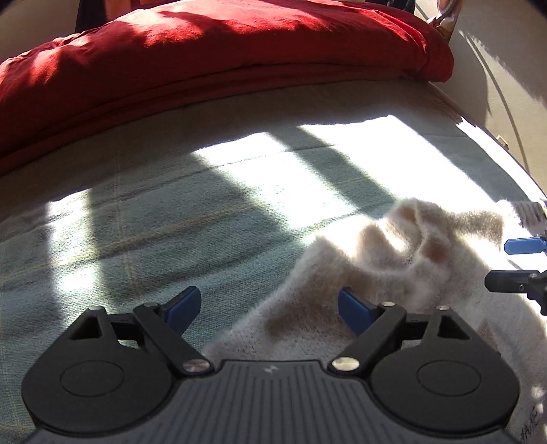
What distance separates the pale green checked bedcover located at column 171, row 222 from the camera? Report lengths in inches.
Maybe 8.4 in.

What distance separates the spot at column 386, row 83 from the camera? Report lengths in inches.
Maybe 19.8 in.

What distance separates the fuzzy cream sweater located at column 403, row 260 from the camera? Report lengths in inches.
Maybe 7.8 in.

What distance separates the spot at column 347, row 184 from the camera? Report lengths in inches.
Maybe 10.3 in.

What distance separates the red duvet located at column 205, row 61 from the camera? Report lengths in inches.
Maybe 12.2 in.

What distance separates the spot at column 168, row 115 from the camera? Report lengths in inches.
Maybe 12.2 in.

